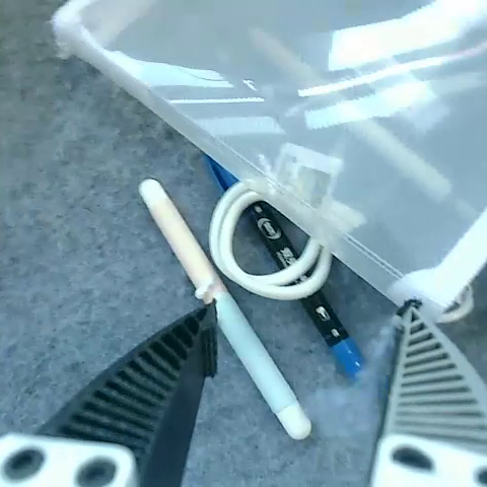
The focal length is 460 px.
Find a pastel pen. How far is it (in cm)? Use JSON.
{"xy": [257, 359], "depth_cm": 20.0}
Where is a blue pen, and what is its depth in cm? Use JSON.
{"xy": [312, 307], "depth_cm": 19.8}
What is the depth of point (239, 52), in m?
0.234
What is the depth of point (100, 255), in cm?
24.1
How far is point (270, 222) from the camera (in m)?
0.211
